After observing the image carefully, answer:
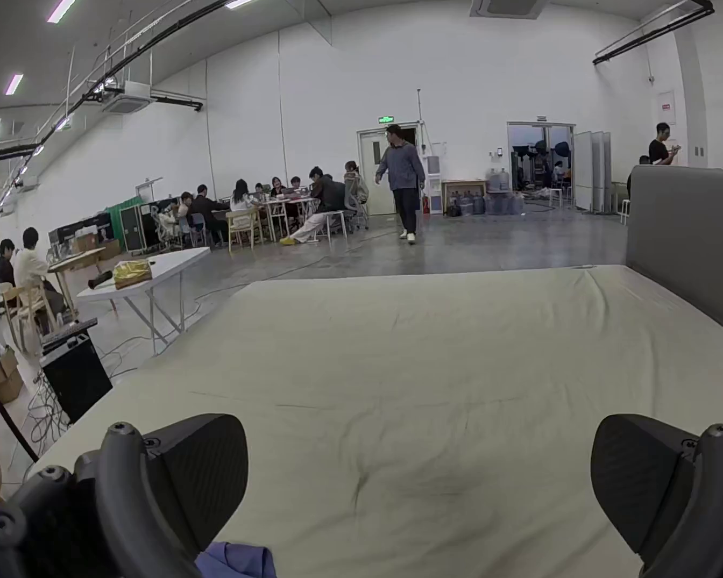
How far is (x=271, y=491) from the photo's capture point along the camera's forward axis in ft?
1.52

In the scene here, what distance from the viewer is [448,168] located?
6374mm

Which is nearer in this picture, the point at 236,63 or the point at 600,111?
the point at 600,111

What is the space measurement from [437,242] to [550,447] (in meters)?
4.03

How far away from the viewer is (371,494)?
1.447 feet

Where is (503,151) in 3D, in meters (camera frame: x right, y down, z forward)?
(3.135, -3.120, 5.904)

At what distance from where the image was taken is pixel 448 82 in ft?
18.42

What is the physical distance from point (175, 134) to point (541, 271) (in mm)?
10224

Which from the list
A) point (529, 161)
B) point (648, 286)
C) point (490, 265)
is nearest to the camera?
point (648, 286)

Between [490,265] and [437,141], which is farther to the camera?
[437,141]

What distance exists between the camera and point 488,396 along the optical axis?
1.997 feet

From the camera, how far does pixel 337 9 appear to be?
524.8 cm

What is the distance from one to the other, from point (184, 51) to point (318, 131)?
4723mm

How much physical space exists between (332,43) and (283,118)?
2207mm

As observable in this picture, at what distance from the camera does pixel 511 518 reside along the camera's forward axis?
1.113ft

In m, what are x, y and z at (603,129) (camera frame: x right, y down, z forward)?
(5.565, -3.754, 4.954)

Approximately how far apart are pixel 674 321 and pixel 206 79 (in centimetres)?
1025.1

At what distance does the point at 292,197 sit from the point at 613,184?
658.1 centimetres

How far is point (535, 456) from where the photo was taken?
43.2 cm

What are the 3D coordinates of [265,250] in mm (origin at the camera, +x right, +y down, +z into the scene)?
(-1630, -617, 5023)

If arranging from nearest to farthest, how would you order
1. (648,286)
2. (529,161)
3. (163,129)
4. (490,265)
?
(648,286) < (490,265) < (529,161) < (163,129)

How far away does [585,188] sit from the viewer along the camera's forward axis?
16.845ft

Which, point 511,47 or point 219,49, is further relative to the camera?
point 219,49
